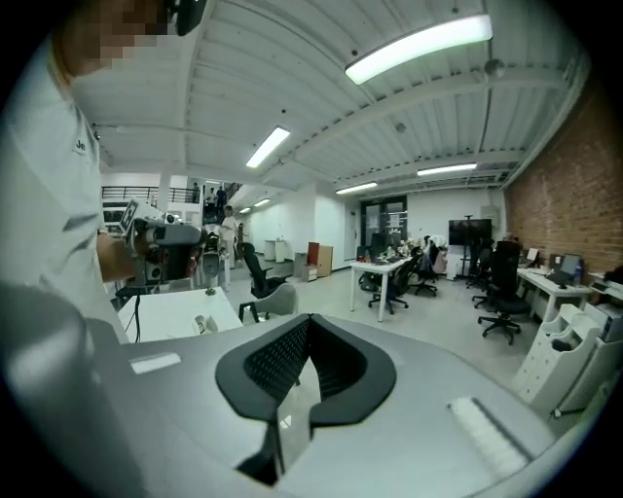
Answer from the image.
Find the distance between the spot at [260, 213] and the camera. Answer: Depth: 253 in.
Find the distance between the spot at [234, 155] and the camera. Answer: Depth: 105 in.
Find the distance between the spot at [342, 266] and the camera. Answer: Depth: 195 in.
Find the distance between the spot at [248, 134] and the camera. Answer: Depth: 81 in.
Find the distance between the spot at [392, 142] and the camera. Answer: Depth: 86 in.
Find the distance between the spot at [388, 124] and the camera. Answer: Depth: 68 in.
